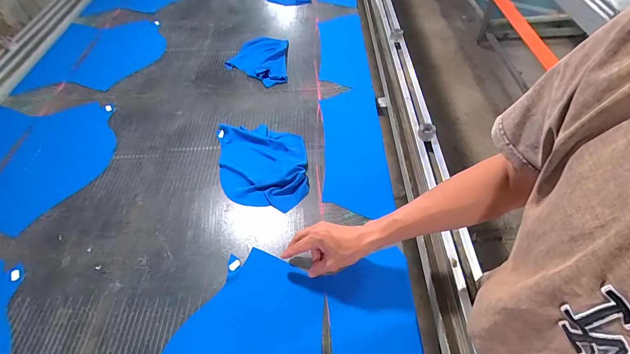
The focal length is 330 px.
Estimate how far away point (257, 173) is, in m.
0.75
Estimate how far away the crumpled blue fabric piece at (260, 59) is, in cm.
104.3
